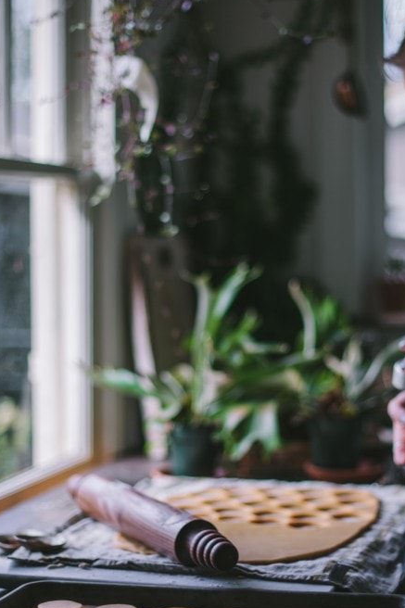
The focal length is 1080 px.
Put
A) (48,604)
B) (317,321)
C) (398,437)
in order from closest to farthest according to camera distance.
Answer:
(48,604), (398,437), (317,321)

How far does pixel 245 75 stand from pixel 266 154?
286 mm

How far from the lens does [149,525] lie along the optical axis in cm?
157

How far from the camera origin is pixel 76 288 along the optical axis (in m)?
2.62

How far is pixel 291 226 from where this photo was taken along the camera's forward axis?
3.53 meters

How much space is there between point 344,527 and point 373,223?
7.17 feet

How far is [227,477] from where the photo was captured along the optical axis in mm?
2382

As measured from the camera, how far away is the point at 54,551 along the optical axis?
1.62m

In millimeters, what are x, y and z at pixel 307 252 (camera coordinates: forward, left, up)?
(3636, -355, 174)

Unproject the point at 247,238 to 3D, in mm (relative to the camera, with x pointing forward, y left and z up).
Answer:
(3485, -147, 212)

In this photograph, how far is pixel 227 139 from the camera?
3548 millimetres

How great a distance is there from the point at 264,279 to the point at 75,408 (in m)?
1.03

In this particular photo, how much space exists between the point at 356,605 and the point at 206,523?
0.27 meters

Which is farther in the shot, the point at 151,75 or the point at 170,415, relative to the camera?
the point at 170,415

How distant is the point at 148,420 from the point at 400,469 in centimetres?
60

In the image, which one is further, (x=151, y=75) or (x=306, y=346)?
(x=306, y=346)

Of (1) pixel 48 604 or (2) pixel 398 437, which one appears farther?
(2) pixel 398 437

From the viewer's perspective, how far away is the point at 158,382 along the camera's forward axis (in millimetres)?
2499

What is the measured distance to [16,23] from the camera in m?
2.36

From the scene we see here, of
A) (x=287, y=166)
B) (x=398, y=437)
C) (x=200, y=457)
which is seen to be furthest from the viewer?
(x=287, y=166)

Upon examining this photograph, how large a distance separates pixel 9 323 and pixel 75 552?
3.01 ft

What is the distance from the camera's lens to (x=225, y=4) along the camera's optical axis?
3.59 m

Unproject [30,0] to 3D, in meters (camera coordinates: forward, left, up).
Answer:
(2.39, 0.38, 0.67)
